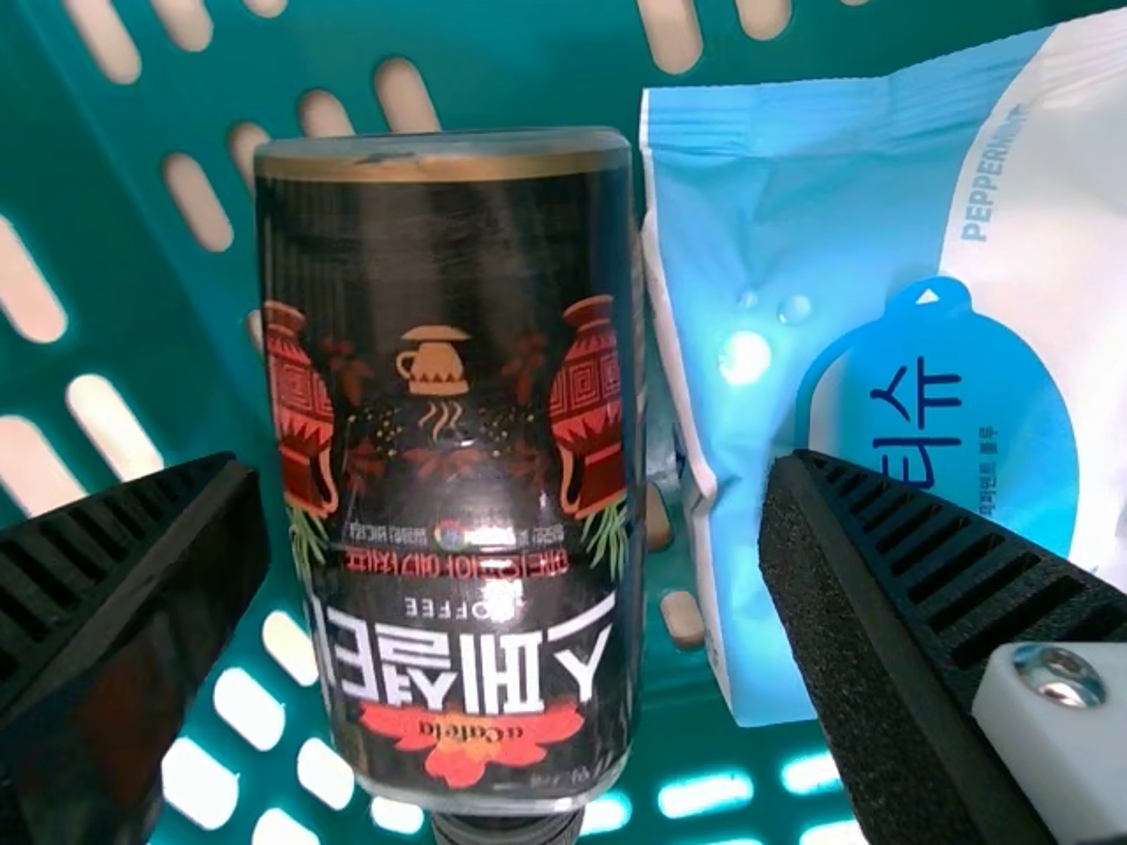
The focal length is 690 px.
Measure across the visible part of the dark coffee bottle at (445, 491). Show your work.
Actual size: about 6.0 cm
Endpoints: (286, 498), (644, 483)
Size in the image = sqrt((644 - 286)^2 + (498 - 483)^2) = 358 px
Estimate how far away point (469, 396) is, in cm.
9.8
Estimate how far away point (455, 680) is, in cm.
11.4
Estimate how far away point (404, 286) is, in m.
0.093
